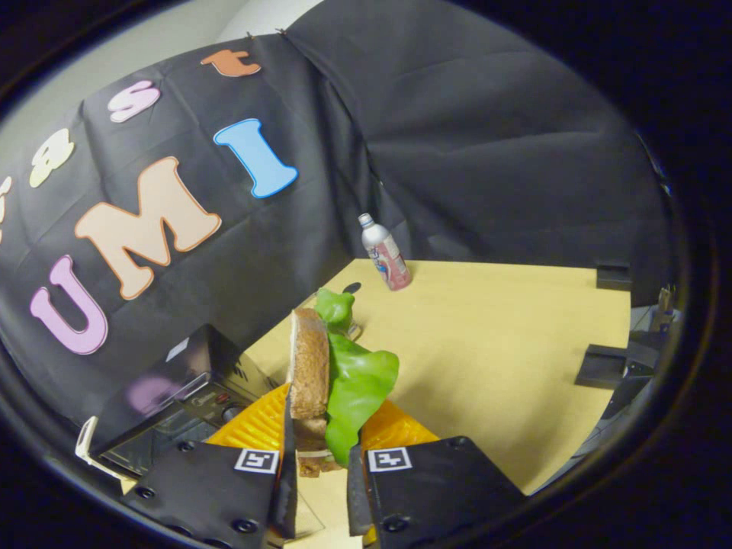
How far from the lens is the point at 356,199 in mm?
864

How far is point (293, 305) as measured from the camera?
2.485 feet

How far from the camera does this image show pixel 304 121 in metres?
0.695

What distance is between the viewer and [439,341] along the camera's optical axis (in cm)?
36.2

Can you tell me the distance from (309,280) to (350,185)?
1.363 feet

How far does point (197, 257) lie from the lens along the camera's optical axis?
1.847 ft

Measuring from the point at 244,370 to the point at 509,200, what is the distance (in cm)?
82.6

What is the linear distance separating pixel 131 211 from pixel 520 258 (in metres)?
1.212

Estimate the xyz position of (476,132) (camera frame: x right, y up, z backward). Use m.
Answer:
(0.341, 0.467, -0.558)

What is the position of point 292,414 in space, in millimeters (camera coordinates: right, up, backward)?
(-29, -69, -88)

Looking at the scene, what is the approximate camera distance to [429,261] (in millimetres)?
589

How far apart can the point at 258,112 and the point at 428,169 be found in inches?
24.20

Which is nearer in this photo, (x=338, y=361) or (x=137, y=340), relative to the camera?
(x=338, y=361)

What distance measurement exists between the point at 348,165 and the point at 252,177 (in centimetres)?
35.4

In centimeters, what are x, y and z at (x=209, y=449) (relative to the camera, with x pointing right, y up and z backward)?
(-4.8, -6.7, -5.0)

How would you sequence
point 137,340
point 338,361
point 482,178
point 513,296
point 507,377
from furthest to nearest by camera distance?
point 482,178, point 137,340, point 513,296, point 507,377, point 338,361

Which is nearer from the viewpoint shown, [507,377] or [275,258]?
[507,377]

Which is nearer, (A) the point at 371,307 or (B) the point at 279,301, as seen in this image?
(A) the point at 371,307

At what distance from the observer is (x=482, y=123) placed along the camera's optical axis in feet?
1.721

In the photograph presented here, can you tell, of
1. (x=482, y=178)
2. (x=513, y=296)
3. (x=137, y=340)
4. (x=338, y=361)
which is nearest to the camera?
(x=338, y=361)

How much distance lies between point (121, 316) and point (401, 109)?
1.095 meters

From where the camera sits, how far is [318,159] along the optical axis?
29.39 inches

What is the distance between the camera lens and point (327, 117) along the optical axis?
0.745 m
